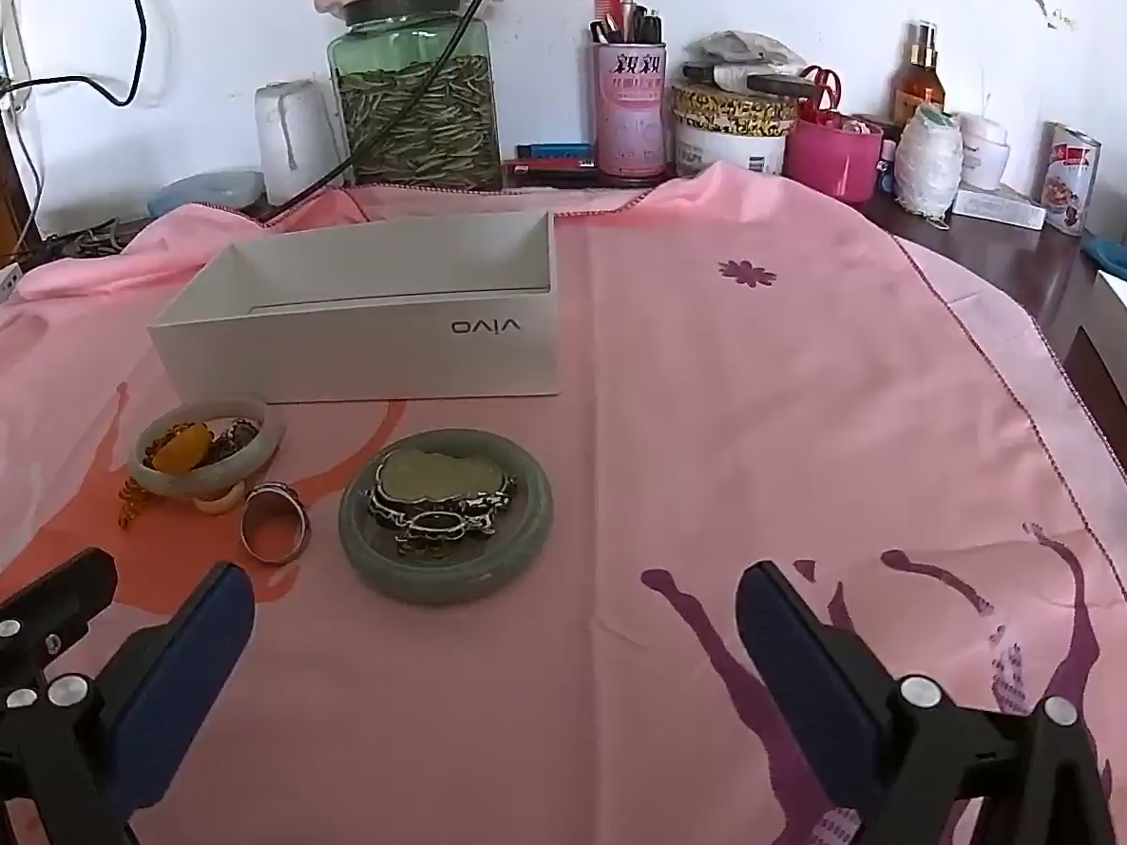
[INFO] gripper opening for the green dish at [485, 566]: 2.8 in
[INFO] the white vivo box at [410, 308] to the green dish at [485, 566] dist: 4.1 in
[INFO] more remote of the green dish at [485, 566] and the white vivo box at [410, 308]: the white vivo box
